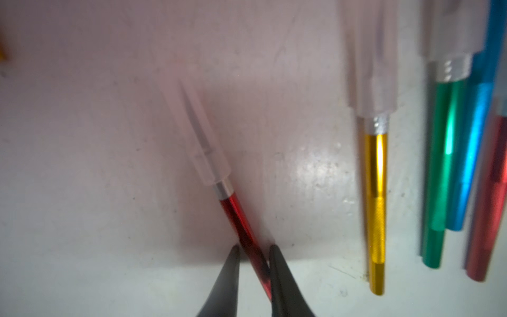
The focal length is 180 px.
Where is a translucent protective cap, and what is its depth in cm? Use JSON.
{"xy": [375, 13], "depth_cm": 6.0}
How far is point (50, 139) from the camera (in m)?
0.071
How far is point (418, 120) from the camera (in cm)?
7.4
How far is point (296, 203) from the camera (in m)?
0.086
